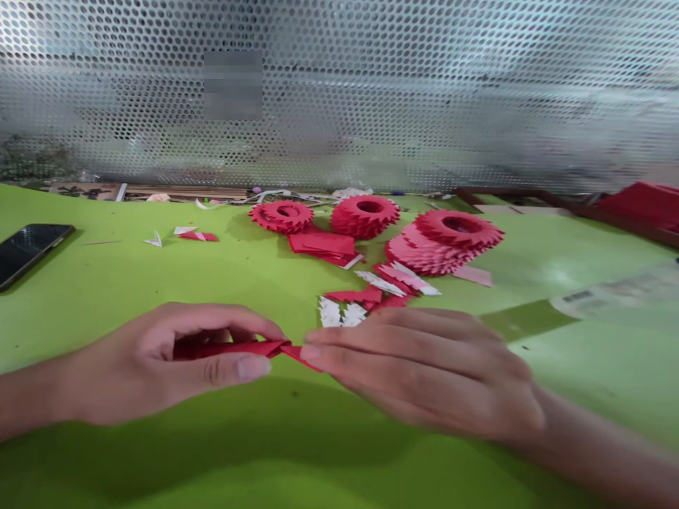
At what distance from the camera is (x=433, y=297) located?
0.367 meters

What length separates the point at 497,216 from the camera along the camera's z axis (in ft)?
1.981

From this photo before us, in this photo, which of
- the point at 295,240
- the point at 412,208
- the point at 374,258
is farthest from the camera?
the point at 412,208

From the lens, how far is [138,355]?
0.090m

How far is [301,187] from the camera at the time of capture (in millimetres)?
561

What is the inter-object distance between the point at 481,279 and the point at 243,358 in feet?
1.294

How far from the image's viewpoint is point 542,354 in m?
0.343

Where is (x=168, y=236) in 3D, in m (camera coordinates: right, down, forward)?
(-0.271, -0.040, 0.302)

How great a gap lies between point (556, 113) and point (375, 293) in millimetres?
1157

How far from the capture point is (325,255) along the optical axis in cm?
35.9

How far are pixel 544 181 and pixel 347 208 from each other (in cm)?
96.3

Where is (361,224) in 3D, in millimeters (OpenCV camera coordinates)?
(29, -64, 396)

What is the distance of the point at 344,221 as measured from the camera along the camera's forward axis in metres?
0.403

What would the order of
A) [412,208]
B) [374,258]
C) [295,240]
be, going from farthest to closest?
[412,208]
[374,258]
[295,240]

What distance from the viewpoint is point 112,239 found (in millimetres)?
258

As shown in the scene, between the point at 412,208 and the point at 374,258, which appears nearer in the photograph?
the point at 374,258

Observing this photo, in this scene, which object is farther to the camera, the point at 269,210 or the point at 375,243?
the point at 375,243

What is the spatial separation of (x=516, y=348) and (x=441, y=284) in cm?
10.9

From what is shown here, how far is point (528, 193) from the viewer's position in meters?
0.775

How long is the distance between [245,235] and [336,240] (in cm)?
15.0

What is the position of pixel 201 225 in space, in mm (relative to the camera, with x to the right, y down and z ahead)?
(-233, -69, 341)

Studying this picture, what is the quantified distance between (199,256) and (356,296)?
229mm
